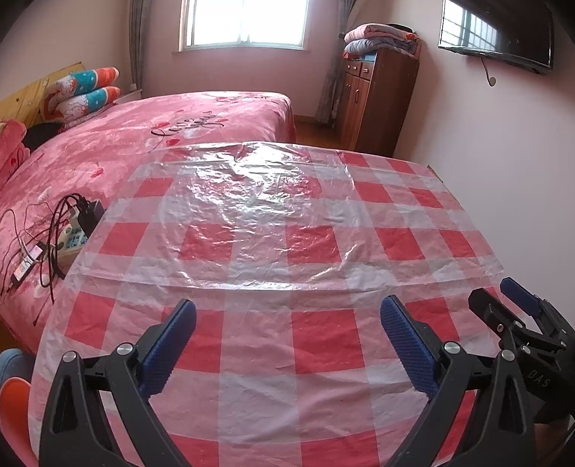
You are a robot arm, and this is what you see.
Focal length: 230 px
Q: The pink bed at (141, 140) vs the tabletop at (254, 387), which is nearer the lens?
A: The tabletop.
Q: Tell which is farther away: the surface at (191, 86) or the surface at (382, 382).
A: The surface at (191, 86).
Q: Which has the larger depth value, the surface at (236, 354) or the surface at (223, 84)?
A: The surface at (223, 84).
Q: Tell me how far it is between the tabletop at (254, 387) and the pink bed at (141, 140). Answer in centimetres. Round it.
A: 85 cm.
